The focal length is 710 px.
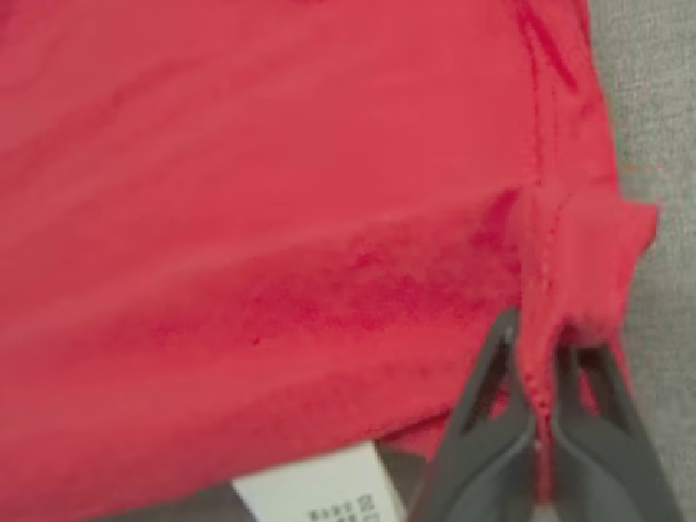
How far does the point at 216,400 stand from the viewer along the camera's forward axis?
0.514 feet

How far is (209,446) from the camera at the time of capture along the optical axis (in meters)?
0.153

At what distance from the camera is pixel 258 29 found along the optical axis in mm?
212

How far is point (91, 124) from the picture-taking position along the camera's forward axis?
0.716 feet

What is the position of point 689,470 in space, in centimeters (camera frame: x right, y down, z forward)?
(6.1, 3.8, 11.8)

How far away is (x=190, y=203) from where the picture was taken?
18.8 centimetres

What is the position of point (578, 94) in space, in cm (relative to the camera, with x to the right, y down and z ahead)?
(5.1, -3.8, 15.3)

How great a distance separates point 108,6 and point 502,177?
0.500 feet

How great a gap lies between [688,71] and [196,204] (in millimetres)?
124

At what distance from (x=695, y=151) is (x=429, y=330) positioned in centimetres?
7.1

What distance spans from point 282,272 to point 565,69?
7.8 centimetres

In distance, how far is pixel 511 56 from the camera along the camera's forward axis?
0.557 feet

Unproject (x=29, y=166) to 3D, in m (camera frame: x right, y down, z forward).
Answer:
(-0.085, -0.026, 0.219)

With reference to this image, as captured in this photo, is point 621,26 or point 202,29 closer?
point 621,26

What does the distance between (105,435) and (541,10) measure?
0.446ft

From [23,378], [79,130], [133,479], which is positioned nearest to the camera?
[133,479]

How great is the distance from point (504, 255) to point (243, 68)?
10.2 centimetres

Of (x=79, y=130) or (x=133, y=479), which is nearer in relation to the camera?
(x=133, y=479)

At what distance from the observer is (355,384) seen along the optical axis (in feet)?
0.479

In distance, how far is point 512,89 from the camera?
0.538ft

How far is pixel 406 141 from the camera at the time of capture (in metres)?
0.170

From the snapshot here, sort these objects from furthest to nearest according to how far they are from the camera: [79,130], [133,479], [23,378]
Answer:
1. [79,130]
2. [23,378]
3. [133,479]

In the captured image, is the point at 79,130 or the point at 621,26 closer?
the point at 621,26
